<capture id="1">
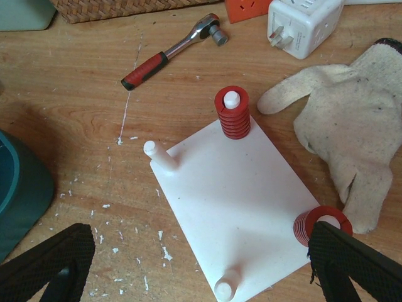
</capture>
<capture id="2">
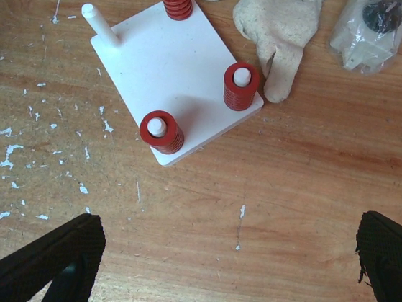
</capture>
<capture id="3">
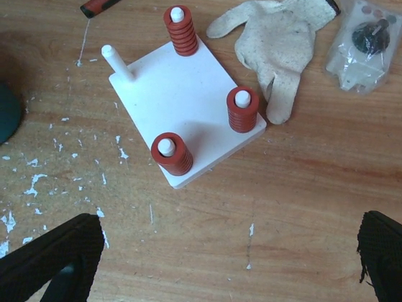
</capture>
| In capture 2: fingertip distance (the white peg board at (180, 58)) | 9.0 inches |
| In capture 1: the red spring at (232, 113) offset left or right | right 1.0 inches |
